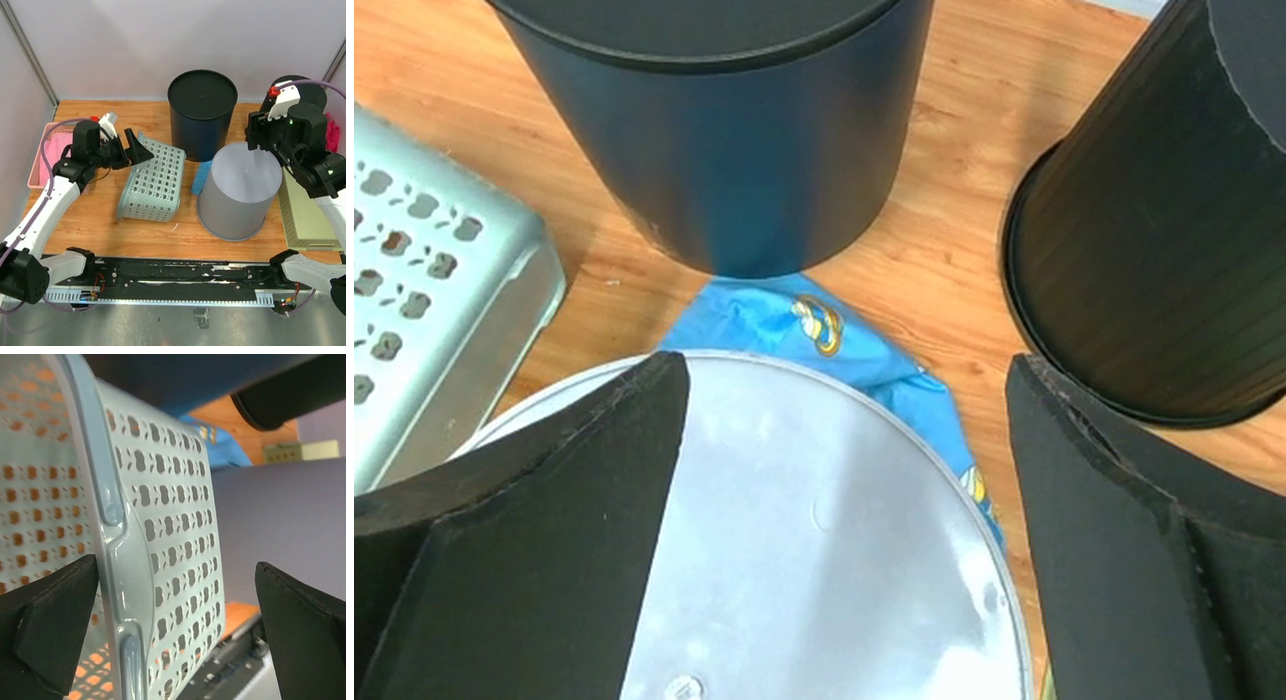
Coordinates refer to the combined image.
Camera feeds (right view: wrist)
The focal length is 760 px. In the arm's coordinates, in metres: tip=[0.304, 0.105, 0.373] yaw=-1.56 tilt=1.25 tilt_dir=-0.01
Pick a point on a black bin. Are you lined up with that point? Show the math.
Black bin: pixel (1273, 147)
Going straight down, the gripper lands at: (838, 444)
Gap right in the picture ~ 0.159 m
Gap up in the picture ~ 0.109 m
Picture right, in the arm's axes = (cos(yaw), sin(yaw)) = (cos(-1.56), sin(-1.56)) = (0.011, -1.000)
Picture up, in the arm's axes = (-sin(yaw), cos(yaw)) = (1.000, 0.011)
Move = gap right * picture right + gap up * picture up = 0.159 * (0.011, -1.000) + 0.109 * (1.000, 0.011) = (0.111, -0.158) m
Goal = tip + move = (0.304, 0.105) + (0.111, -0.158) = (0.415, -0.053) m
Length of the move = sqrt(0.111**2 + (-0.158)**2) = 0.193 m
Lined up (within 0.02 m)? 0.193 >= 0.02, so no
